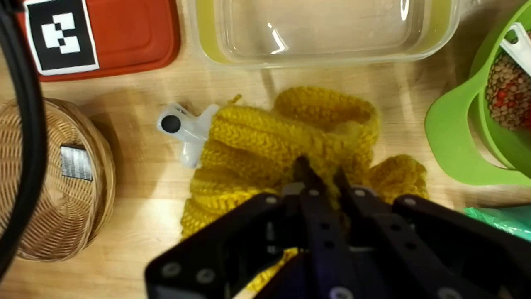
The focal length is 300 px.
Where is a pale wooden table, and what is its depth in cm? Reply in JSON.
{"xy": [139, 226], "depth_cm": 45.1}
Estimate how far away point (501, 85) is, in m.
0.297
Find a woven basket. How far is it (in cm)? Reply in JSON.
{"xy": [100, 178], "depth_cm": 35.9}
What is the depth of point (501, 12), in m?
0.299
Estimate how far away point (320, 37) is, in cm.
33.8
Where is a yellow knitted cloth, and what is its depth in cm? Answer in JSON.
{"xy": [256, 143], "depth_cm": 17.9}
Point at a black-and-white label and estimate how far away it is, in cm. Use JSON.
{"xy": [76, 162], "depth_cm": 38.9}
